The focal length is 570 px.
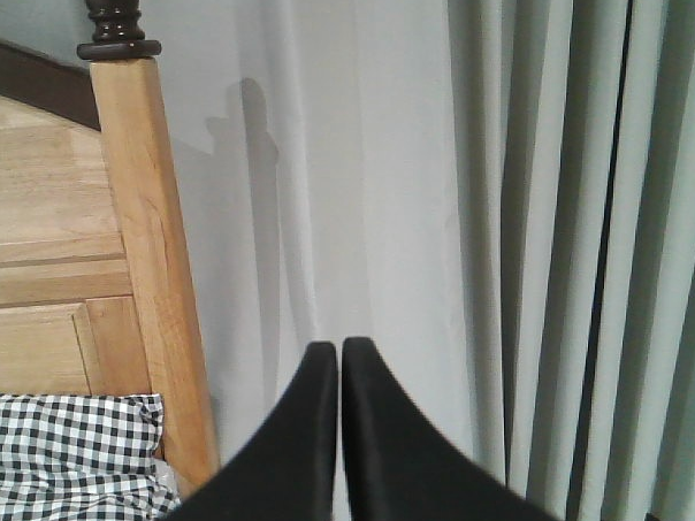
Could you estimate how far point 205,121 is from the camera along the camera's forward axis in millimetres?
800

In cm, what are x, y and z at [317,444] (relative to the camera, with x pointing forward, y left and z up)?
(8.1, 0.4, -2.5)

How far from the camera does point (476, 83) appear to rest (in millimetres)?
848

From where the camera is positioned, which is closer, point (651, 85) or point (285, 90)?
point (285, 90)

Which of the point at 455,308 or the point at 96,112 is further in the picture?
the point at 455,308

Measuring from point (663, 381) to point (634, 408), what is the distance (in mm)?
75

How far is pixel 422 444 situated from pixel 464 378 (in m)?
0.841

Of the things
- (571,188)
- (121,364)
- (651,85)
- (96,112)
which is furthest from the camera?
(571,188)

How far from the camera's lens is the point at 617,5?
32.07 inches

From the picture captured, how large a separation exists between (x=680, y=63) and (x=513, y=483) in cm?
77.3

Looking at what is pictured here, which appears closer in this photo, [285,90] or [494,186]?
[285,90]

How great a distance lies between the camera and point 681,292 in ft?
3.255

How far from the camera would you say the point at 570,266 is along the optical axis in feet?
3.224

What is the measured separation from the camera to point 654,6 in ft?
2.662

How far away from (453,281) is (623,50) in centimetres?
42.3

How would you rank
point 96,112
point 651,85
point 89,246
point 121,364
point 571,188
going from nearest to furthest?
point 96,112 < point 89,246 < point 121,364 < point 651,85 < point 571,188

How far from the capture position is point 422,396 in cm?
89.9

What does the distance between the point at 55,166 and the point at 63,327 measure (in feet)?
0.701

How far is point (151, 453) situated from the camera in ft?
2.559

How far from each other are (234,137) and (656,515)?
45.33 inches

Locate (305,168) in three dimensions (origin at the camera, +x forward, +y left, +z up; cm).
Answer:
(75.8, 5.6, 12.3)

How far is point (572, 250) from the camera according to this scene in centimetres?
97.0

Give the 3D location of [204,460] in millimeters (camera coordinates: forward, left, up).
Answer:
(823, 202, -283)
